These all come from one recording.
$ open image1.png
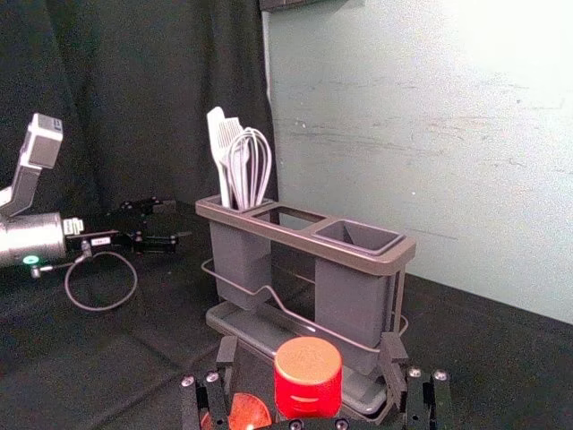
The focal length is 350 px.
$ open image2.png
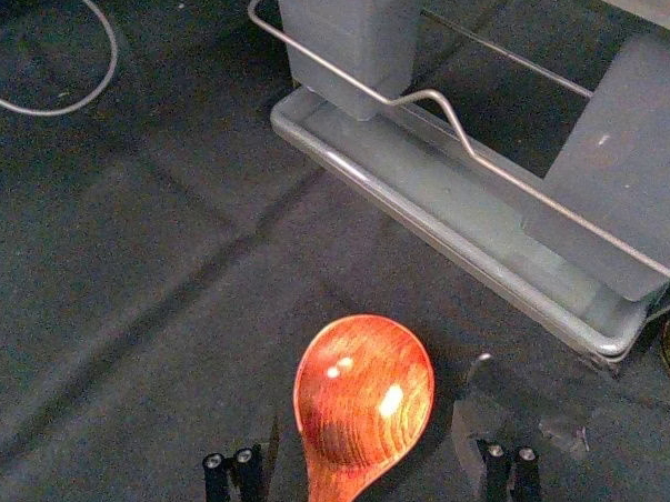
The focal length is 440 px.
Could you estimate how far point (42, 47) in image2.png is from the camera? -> Somewhere near 13.3 inches.
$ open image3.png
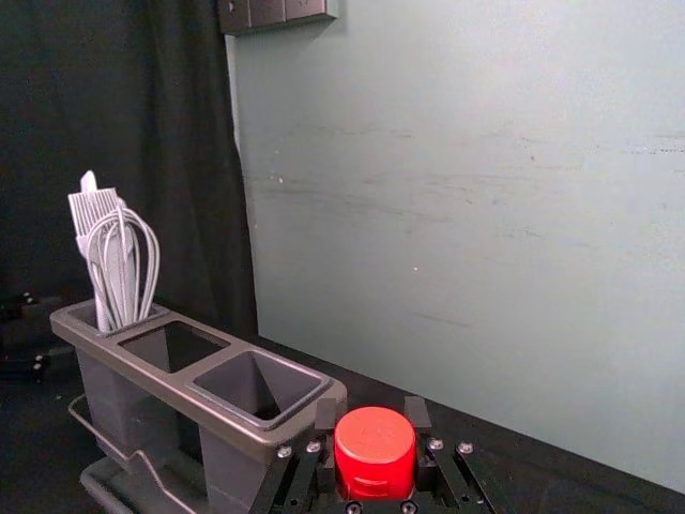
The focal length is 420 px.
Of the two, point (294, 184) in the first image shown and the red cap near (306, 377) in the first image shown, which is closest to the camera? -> Looks like the red cap near (306, 377) in the first image shown.
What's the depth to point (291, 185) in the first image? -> Approximately 41.5 inches.
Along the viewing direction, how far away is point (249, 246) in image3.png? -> I'd estimate 38.9 inches.
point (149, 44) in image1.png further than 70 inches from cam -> no
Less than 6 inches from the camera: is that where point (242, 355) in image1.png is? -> no
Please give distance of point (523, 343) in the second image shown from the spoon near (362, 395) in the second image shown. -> approx 3.5 inches
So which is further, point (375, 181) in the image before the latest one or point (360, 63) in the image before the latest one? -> Point (375, 181) in the image before the latest one lies farther out.
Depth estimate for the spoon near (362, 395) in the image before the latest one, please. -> I'd say 7.5 inches.
